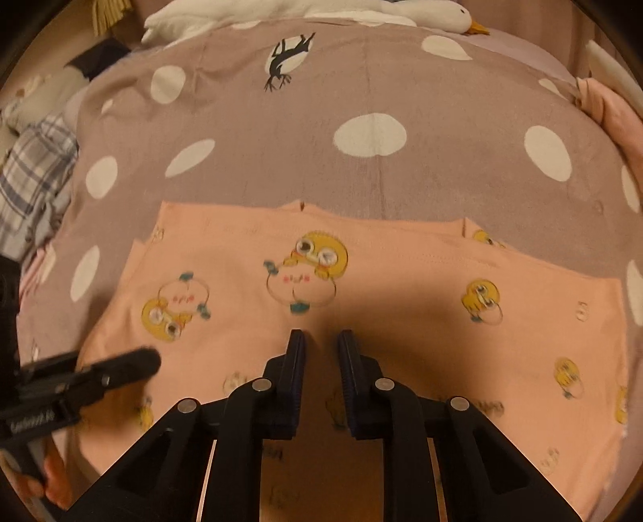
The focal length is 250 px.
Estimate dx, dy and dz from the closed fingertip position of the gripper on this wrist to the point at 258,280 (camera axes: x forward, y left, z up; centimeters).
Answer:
(0.1, 3.5, 3.4)

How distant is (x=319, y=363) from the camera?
0.105 m

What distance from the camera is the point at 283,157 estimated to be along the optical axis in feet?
0.647

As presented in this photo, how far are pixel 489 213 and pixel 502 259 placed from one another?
46mm

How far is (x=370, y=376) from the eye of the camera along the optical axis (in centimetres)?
8.4

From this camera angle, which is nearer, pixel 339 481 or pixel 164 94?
pixel 339 481

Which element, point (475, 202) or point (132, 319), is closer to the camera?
point (132, 319)

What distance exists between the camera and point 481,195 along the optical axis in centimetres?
14.8

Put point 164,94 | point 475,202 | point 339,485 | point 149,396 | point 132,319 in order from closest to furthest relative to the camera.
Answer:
1. point 339,485
2. point 149,396
3. point 132,319
4. point 475,202
5. point 164,94

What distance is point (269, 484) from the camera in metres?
0.080

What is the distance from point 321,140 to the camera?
200mm

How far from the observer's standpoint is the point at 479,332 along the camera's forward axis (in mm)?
99

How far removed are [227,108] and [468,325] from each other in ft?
1.094

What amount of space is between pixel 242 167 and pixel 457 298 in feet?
0.651

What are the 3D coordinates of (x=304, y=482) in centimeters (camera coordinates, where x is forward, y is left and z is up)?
(8.0, 0.7, -8.9)

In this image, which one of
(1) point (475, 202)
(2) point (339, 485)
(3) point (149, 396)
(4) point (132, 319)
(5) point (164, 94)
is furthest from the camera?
(5) point (164, 94)

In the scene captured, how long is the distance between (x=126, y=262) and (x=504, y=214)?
296mm

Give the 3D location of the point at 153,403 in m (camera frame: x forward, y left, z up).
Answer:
(0.100, 0.092, -0.070)

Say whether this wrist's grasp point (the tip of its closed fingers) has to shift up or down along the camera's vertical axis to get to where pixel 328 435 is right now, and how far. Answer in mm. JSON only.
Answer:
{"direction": "down", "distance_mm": 31}

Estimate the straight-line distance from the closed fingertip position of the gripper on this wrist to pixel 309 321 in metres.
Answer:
0.021

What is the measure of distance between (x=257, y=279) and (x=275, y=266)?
12mm

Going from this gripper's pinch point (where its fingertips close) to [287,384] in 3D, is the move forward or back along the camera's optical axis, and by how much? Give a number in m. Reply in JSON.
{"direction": "back", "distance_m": 0.052}

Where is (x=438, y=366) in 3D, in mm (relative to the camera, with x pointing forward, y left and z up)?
(97, -53, -41)

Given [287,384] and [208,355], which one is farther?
[208,355]

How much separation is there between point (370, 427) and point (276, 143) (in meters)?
0.231

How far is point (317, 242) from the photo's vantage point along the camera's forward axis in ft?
0.447

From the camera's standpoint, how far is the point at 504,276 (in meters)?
0.109
